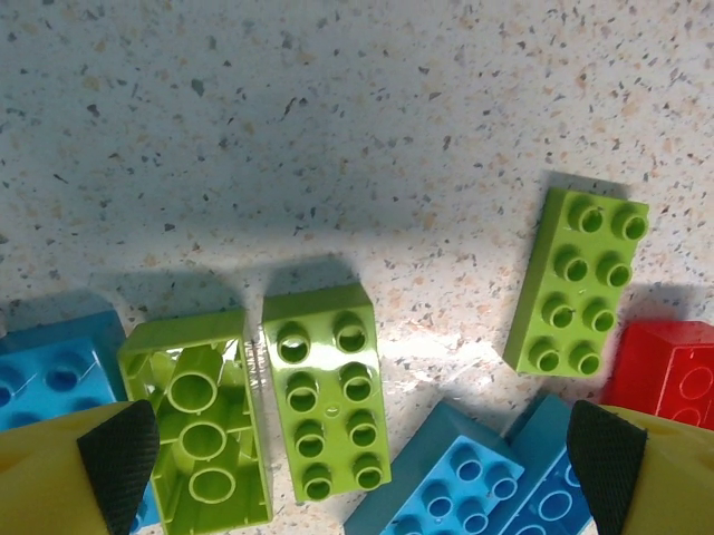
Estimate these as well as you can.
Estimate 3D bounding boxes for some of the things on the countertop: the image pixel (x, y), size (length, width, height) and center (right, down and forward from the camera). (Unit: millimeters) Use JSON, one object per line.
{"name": "green toy brick", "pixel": [321, 344], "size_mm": [63, 31, 23], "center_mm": [-9, 39, 136]}

